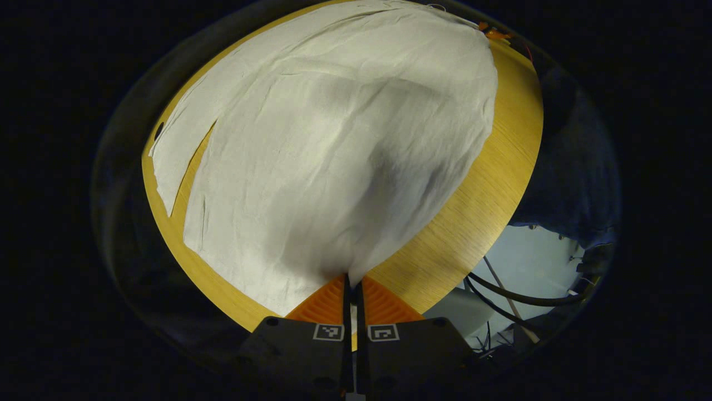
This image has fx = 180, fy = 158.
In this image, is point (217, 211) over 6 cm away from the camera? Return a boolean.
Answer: true
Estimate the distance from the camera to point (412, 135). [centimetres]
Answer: about 10.8 cm
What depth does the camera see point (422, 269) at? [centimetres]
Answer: about 11.6 cm
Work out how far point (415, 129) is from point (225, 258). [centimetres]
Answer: about 21.8 cm
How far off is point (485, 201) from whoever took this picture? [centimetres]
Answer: about 10.5 cm
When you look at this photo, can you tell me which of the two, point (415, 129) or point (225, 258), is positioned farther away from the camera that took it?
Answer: point (225, 258)
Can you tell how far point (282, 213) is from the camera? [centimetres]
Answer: about 12.8 cm
